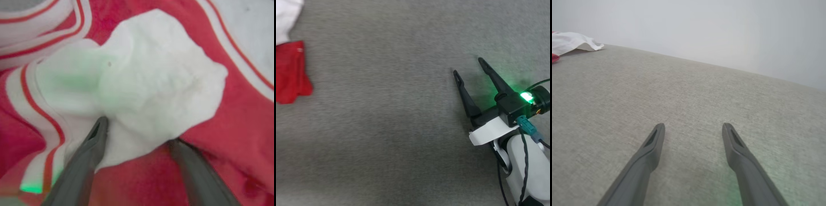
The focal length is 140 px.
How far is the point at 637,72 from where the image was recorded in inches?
8.76

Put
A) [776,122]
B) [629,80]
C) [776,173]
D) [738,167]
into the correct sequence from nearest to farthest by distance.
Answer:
[738,167] → [776,173] → [776,122] → [629,80]

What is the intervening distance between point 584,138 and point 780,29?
41.1cm

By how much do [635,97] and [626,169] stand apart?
0.379ft

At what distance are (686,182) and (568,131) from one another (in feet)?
0.39

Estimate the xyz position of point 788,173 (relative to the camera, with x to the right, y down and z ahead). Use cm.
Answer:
(7.3, 5.2, 10.2)

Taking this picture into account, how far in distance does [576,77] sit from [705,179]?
23.1cm

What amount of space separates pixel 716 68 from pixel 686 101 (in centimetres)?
11.4

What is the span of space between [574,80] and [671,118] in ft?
0.55

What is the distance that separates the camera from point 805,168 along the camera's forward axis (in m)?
0.11

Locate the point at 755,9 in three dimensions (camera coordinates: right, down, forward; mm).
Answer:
(150, -211, 312)

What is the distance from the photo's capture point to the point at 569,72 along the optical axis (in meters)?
0.22

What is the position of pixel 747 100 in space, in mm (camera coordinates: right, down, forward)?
(72, -3, 172)

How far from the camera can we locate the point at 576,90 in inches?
7.12

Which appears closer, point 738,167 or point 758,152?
point 738,167

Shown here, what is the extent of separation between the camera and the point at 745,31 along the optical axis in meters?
0.34

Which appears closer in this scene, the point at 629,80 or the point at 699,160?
the point at 699,160

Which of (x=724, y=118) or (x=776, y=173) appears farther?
(x=724, y=118)

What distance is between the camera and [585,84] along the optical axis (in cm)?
19.3

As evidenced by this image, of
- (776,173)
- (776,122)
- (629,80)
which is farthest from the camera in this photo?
(629,80)

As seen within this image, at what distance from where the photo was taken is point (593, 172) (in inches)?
3.97

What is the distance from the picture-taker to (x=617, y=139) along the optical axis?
0.403 ft

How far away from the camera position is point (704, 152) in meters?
0.11
